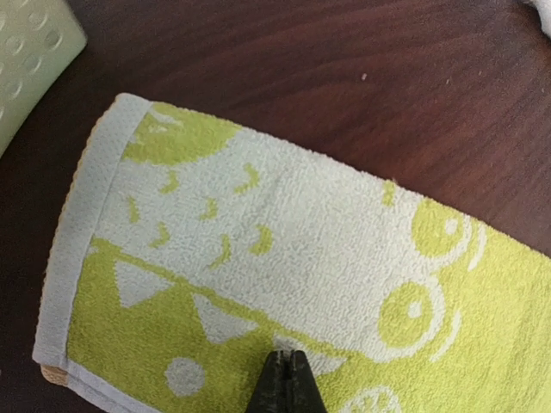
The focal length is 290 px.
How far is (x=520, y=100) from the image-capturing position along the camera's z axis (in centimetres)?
12.8

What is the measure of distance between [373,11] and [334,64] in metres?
0.05

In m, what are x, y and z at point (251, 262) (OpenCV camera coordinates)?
(-0.011, 0.016, 0.099)

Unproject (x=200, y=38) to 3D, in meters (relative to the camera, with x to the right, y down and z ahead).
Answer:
(-0.040, -0.085, 0.117)

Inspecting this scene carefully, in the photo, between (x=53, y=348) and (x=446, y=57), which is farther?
(x=446, y=57)

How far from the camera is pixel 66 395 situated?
85 mm

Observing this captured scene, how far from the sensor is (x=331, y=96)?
0.380ft

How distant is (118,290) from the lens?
0.09 metres

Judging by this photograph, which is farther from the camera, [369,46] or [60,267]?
[369,46]

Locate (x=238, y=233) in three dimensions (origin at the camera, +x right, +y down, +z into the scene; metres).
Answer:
(-0.016, 0.006, 0.100)

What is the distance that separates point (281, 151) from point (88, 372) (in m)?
0.12

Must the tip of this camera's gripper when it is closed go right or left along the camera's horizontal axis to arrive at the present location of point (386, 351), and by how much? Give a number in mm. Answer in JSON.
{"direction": "right", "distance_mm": 38}

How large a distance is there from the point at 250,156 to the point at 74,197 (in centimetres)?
7.6

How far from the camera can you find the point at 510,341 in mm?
100

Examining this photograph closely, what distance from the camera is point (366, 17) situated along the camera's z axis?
127 mm

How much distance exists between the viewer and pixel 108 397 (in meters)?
0.09

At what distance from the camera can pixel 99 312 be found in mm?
92

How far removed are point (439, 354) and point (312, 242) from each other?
72mm

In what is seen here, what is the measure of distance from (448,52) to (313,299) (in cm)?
15.1

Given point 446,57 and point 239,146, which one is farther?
point 446,57

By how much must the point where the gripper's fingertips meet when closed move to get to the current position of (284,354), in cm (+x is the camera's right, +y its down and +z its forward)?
(0.0, -0.4, 0.1)

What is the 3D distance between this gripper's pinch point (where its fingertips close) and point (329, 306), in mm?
26

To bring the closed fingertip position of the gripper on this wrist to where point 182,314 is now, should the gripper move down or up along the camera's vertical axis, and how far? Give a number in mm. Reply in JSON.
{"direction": "up", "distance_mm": 18}

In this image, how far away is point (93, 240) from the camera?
0.10m

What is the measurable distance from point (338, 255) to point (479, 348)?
0.08 metres
